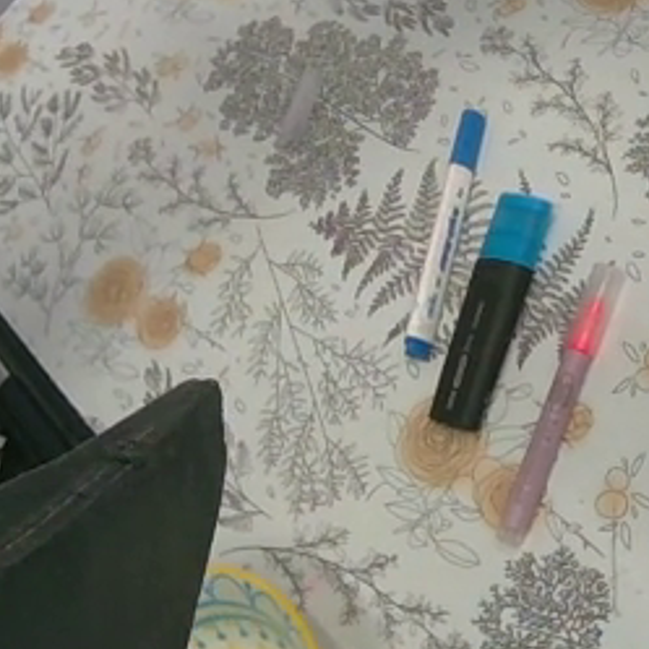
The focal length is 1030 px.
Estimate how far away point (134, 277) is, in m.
0.543
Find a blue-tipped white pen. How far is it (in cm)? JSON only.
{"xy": [444, 233], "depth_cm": 46.7}
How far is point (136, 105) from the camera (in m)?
0.597
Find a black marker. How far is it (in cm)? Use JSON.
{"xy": [493, 314], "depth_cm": 43.4}
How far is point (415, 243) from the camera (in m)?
0.482
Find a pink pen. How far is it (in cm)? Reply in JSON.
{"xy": [561, 397], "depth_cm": 41.3}
